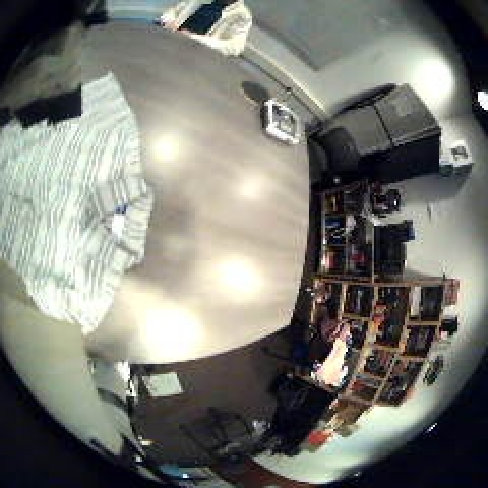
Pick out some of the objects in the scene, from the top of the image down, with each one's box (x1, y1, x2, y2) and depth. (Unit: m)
1. white electronic device: [260, 100, 303, 144]; 0.516 m
2. wooden shelf: [319, 272, 372, 285]; 1.610 m

